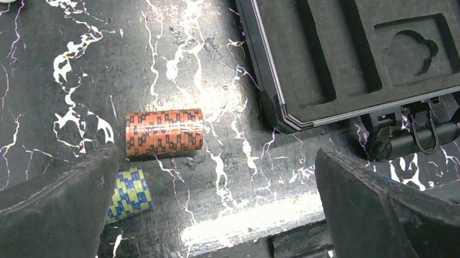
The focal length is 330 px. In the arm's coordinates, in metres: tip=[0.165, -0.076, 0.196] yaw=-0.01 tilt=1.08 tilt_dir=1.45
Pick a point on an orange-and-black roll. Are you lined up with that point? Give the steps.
Orange-and-black roll: pixel (166, 132)
Where the gripper would land, going straight down: (179, 165)
Error right in the image ≈ -0.015 m
Error up in the image ≈ 0.028 m
Image right, in the arm's axes = (cos(yaw), sin(yaw)) = (cos(-0.01), sin(-0.01)) = (1.000, -0.010)
Image up, in the arm's axes = (-sin(yaw), cos(yaw)) = (0.010, 1.000)
Move = error right × image right + error up × image up = -0.015 × (1.000, -0.010) + 0.028 × (0.010, 1.000) = (-0.015, 0.028) m
Goal = tip + move = (0.165, -0.076) + (-0.015, 0.028) = (0.150, -0.048) m
Distance to move = √((-0.015)² + 0.028²) = 0.032 m
Lined up (within 0.02 m)? 0.032 ≥ 0.02, so no
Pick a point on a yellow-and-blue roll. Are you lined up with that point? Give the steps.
Yellow-and-blue roll: pixel (132, 197)
Where the gripper would land, going straight down: (179, 165)
Error right in the image ≈ -0.042 m
Error up in the image ≈ -0.028 m
Image right, in the arm's axes = (cos(yaw), sin(yaw)) = (cos(-0.01), sin(-0.01)) = (1.000, -0.010)
Image up, in the arm's axes = (-sin(yaw), cos(yaw)) = (0.010, 1.000)
Move = error right × image right + error up × image up = -0.042 × (1.000, -0.010) + (-0.028) × (0.010, 1.000) = (-0.042, -0.028) m
Goal = tip + move = (0.165, -0.076) + (-0.042, -0.028) = (0.123, -0.104) m
Distance to move = √((-0.042)² + (-0.028)²) = 0.050 m
Lined up (within 0.02 m)? 0.050 ≥ 0.02, so no
